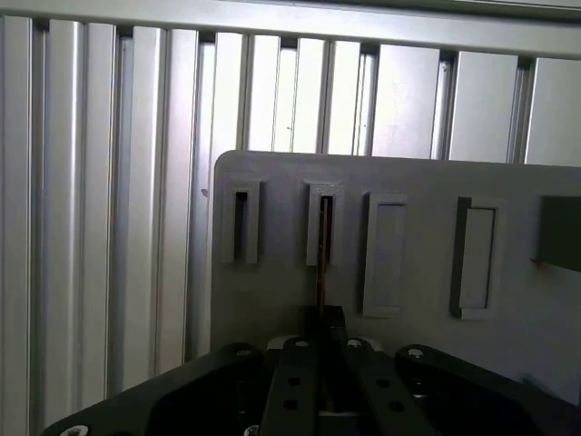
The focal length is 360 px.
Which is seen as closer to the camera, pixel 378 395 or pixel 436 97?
pixel 378 395

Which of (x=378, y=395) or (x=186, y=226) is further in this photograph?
(x=186, y=226)

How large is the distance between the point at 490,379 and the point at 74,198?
18.9cm

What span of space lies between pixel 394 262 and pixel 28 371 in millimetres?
194

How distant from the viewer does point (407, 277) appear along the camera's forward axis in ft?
0.573

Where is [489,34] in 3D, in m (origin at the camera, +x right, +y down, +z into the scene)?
(0.097, -0.092, 0.174)

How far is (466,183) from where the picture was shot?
171 millimetres

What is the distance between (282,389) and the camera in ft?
0.294

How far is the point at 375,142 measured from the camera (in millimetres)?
176

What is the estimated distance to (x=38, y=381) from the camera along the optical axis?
18.5cm

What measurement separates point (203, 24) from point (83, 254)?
12.8 centimetres

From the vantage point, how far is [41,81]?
6.82 inches

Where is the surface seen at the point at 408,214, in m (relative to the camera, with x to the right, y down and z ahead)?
(0.056, -0.003, 0.171)

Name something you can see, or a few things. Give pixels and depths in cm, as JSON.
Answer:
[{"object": "grey tray", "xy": [418, 182], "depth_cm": 17.0}]

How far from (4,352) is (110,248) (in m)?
0.078

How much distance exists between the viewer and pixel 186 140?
17.6 centimetres

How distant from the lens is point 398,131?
0.177m

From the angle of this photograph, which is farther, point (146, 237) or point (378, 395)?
point (146, 237)
